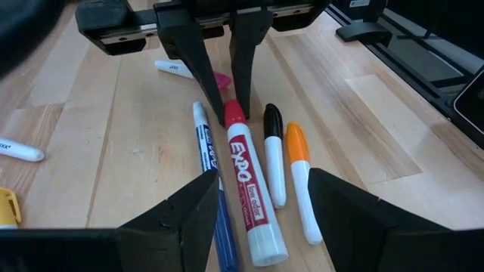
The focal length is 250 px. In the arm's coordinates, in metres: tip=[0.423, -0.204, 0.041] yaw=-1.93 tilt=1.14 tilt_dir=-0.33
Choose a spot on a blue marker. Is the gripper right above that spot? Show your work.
Blue marker: at (224, 238)
Going straight down, the gripper lands at: (267, 213)
Gap right in the image ≈ -0.023 m
Gap up in the image ≈ -0.010 m
Image right, in the arm's axes = (cos(yaw), sin(yaw)) = (cos(-1.93), sin(-1.93)) = (-0.352, -0.936)
Image up, in the arm's axes = (-sin(yaw), cos(yaw)) = (0.936, -0.352)
Move = gap right × image right + gap up × image up = -0.023 × (-0.352, -0.936) + (-0.010) × (0.936, -0.352) = (-0.001, 0.025) m
New position = tip + move = (0.423, -0.204) + (-0.001, 0.025) = (0.422, -0.179) m
Length of the move = √((-0.001)² + 0.025²) = 0.025 m
Lined up (within 0.02 m)? 0.025 ≥ 0.02, so no
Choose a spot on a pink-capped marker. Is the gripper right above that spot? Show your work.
Pink-capped marker: at (175, 68)
Going straight down, the gripper lands at: (267, 213)
Gap right in the image ≈ -0.081 m
Gap up in the image ≈ 0.159 m
Image right, in the arm's axes = (cos(yaw), sin(yaw)) = (cos(-1.93), sin(-1.93)) = (-0.352, -0.936)
Image up, in the arm's axes = (-sin(yaw), cos(yaw)) = (0.936, -0.352)
Move = gap right × image right + gap up × image up = -0.081 × (-0.352, -0.936) + 0.159 × (0.936, -0.352) = (0.177, 0.020) m
New position = tip + move = (0.423, -0.204) + (0.177, 0.020) = (0.600, -0.184) m
Length of the move = √(0.177² + 0.020²) = 0.178 m
Lined up (within 0.02 m)? 0.178 ≥ 0.02, so no
